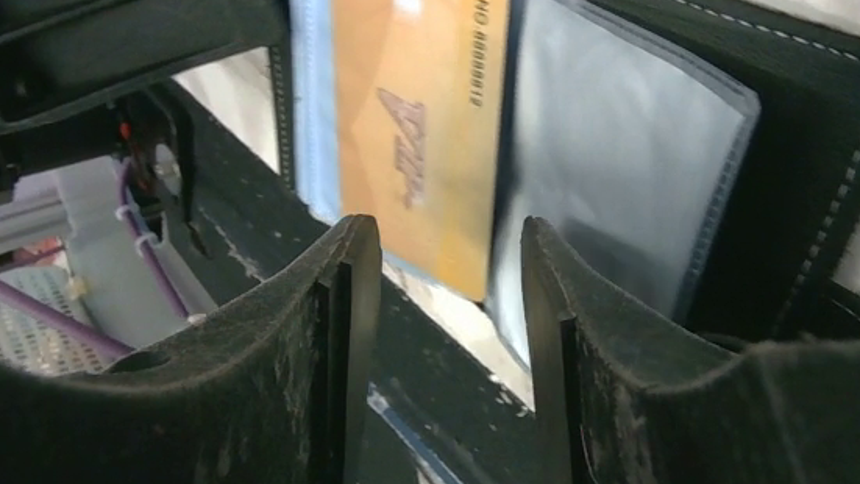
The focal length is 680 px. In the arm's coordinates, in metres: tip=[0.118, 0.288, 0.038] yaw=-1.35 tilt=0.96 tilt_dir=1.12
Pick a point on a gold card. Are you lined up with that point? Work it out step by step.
Gold card: pixel (420, 13)
Spot straight below the gripper: (516, 204)
Offset right in the picture: about -0.025 m
Offset up in the picture: about 0.044 m
Picture right, in the arm's axes = (cos(yaw), sin(yaw)) = (cos(-1.35), sin(-1.35)) = (0.219, -0.976)
Picture up, in the arm's axes = (-sin(yaw), cos(yaw)) = (0.976, 0.219)
Move = offset right * picture right + offset up * picture up = -0.025 * (0.219, -0.976) + 0.044 * (0.976, 0.219) = (0.037, 0.034) m
New position = tip + move = (0.118, 0.288) + (0.037, 0.034) = (0.155, 0.322) m
Distance to move = sqrt(0.037^2 + 0.034^2) = 0.050 m
Lined up (within 0.02 m)? 0.050 >= 0.02, so no
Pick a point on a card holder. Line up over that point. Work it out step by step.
Card holder: pixel (838, 83)
Spot straight below the gripper: (516, 204)
Offset right in the picture: about 0.065 m
Offset up in the picture: about 0.041 m
Picture right, in the arm's axes = (cos(yaw), sin(yaw)) = (cos(-1.35), sin(-1.35)) = (0.219, -0.976)
Picture up, in the arm's axes = (-sin(yaw), cos(yaw)) = (0.976, 0.219)
Move = offset right * picture right + offset up * picture up = 0.065 * (0.219, -0.976) + 0.041 * (0.976, 0.219) = (0.054, -0.054) m
New position = tip + move = (0.118, 0.288) + (0.054, -0.054) = (0.172, 0.234) m
Distance to move = sqrt(0.054^2 + (-0.054)^2) = 0.076 m
Lined up to begin with (within 0.02 m)? 0.076 >= 0.02, so no
